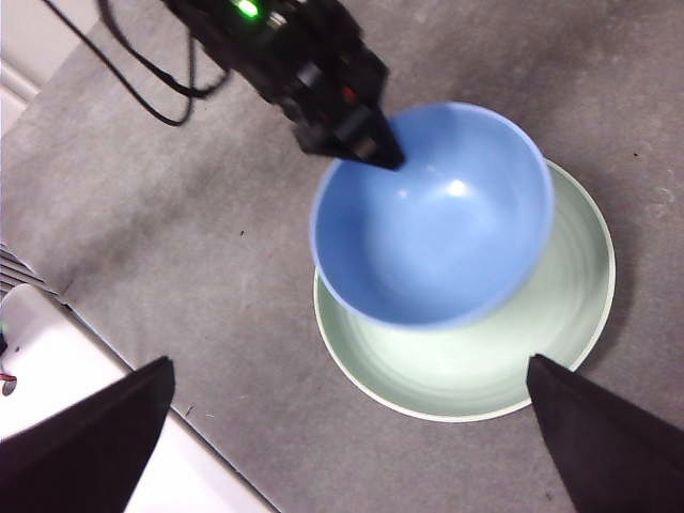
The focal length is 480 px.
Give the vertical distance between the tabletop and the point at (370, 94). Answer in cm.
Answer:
13
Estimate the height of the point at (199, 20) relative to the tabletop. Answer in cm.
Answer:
20
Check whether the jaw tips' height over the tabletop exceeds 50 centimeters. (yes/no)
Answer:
no
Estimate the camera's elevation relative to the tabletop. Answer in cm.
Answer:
32
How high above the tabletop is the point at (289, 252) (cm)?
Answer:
0
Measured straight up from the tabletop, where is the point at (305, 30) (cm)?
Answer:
17
